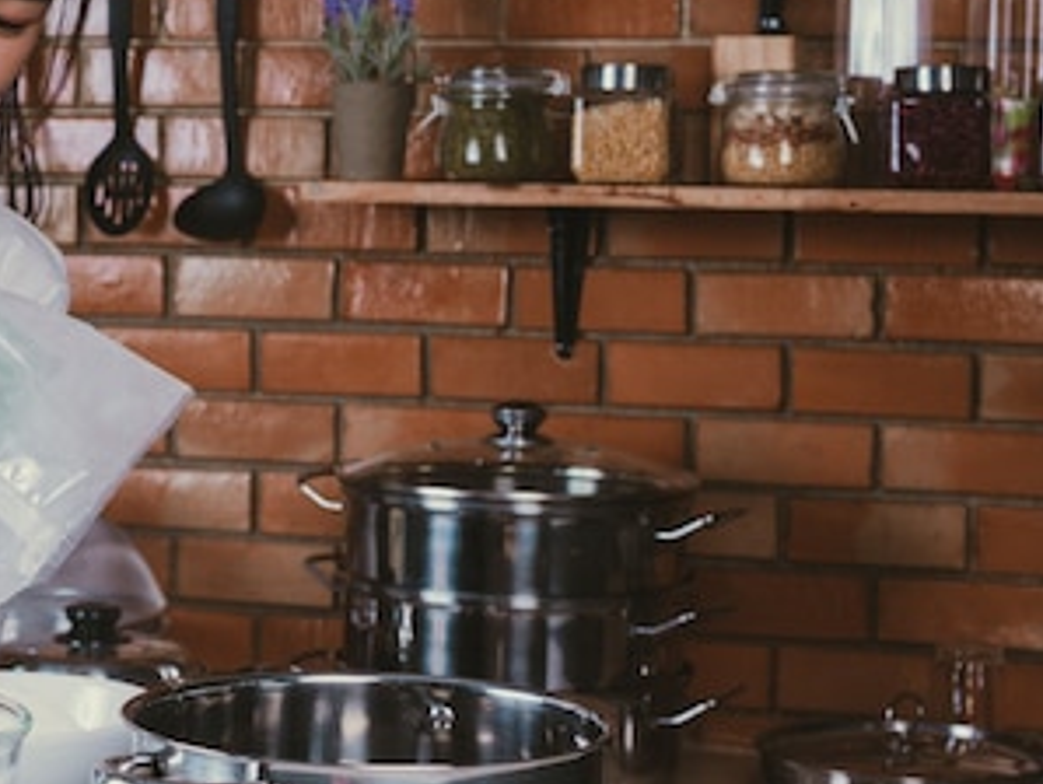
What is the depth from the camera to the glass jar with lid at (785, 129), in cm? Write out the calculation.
Opposite edges: (717, 133), (857, 132)
True size across the line of sight ≈ 14.0 cm
Apparent size = √((857 - 717)² + (133 - 132)²) = 140 px
Focal length ≈ 2450 px
Depth = focal length × true size / apparent size = 2450 × 14.0 / 140 = 245.0 cm
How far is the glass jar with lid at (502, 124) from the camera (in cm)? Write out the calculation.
Opposite edges: (432, 100), (571, 99)
True size across the line of sight ≈ 14.4 cm
Apparent size = √((571 - 432)² + (100 - 99)²) = 139 px
Depth = focal length × true size / apparent size = 2450 × 14.4 / 139 = 253.8 cm
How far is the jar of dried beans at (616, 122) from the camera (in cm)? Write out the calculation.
Opposite edges: (621, 61), (621, 185)
True size across the line of sight ≈ 12.7 cm
Apparent size = 185 - 61 = 124 px
Depth = focal length × true size / apparent size = 2450 × 12.7 / 124 = 250.9 cm
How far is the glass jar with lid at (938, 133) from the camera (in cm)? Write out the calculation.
Opposite edges: (938, 62), (938, 188)
True size across the line of sight ≈ 12.4 cm
Apparent size = 188 - 62 = 126 px
Depth = focal length × true size / apparent size = 2450 × 12.4 / 126 = 241.1 cm
